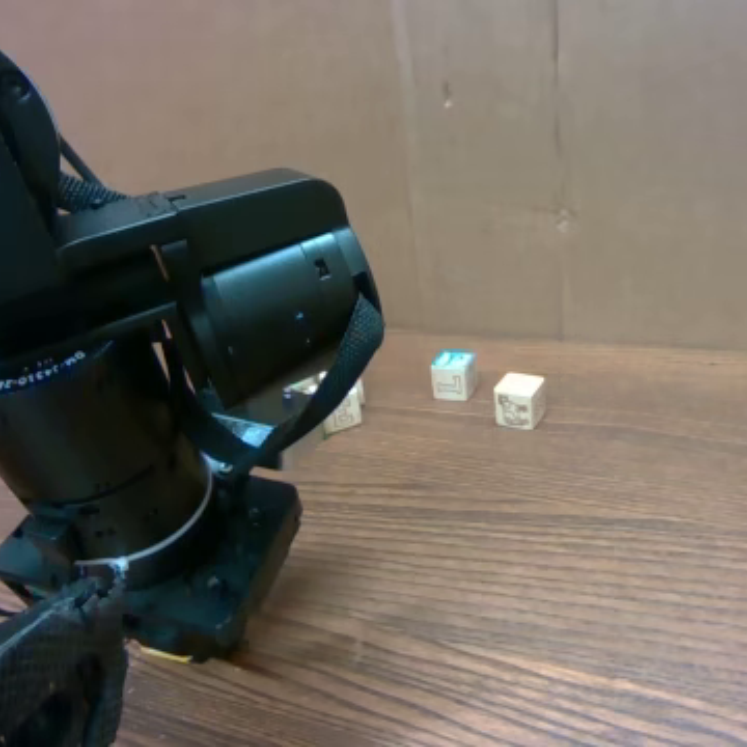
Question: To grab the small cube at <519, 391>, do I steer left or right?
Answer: Right.

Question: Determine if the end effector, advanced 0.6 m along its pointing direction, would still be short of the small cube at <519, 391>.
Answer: No.

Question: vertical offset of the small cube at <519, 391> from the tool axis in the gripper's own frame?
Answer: Down: 0.146 m.

